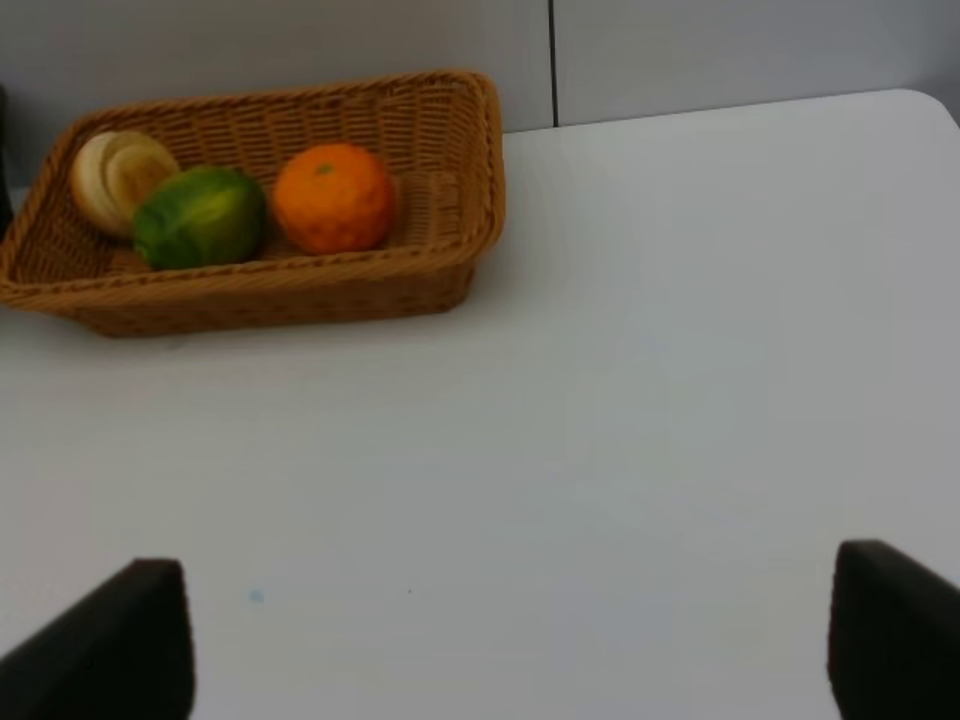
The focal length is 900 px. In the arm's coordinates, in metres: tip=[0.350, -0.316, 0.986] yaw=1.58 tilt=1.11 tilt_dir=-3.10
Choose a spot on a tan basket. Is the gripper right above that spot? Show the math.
Tan basket: at (302, 293)
Where the gripper would land: below the image
Gap right in the image: about -0.118 m
Gap up in the image: about 0.305 m
Image right, in the arm's axes = (cos(yaw), sin(yaw)) = (cos(1.58), sin(1.58)) = (-0.009, 1.000)
Image up, in the arm's axes = (-sin(yaw), cos(yaw)) = (-1.000, -0.009)
Move = gap right * image right + gap up * image up = -0.118 * (-0.009, 1.000) + 0.305 * (-1.000, -0.009) = (-0.304, -0.121) m
Target = tip + move = (0.350, -0.316) + (-0.304, -0.121) = (0.046, -0.437) m
Length of the move = sqrt((-0.304)^2 + (-0.121)^2) = 0.327 m
Lined up (within 0.02 m)? 0.327 >= 0.02, so no
